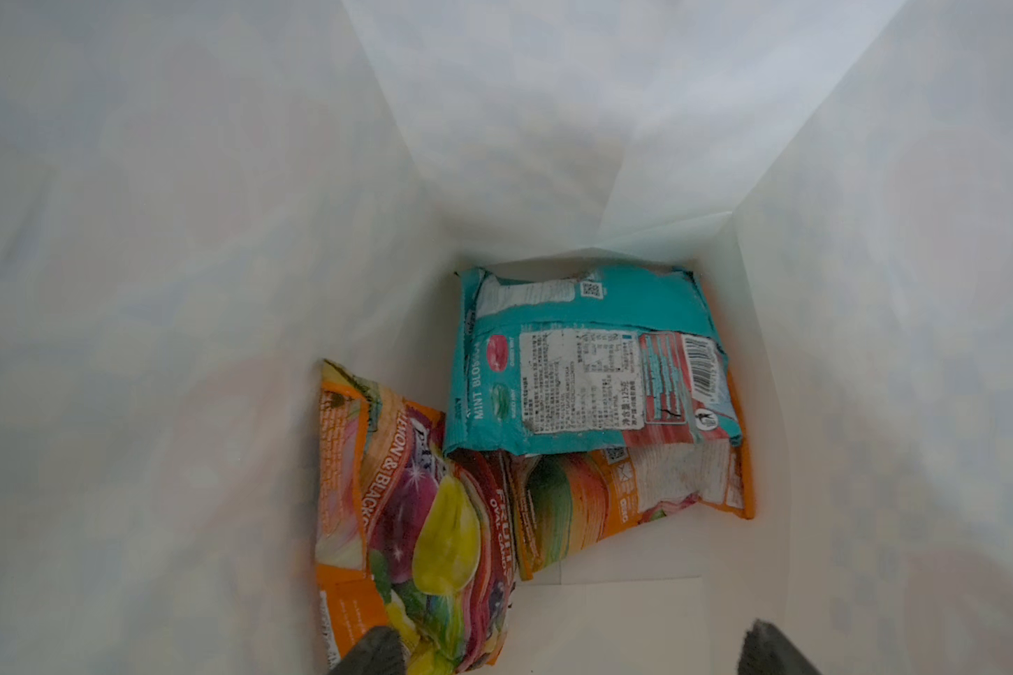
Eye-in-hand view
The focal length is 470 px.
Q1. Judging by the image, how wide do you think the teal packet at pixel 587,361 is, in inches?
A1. 3.6

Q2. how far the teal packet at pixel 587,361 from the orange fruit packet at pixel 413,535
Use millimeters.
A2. 105

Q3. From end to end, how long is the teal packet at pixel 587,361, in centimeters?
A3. 13.7

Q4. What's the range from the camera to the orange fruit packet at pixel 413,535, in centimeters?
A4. 18.7

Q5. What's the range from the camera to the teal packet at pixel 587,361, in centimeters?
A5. 22.6

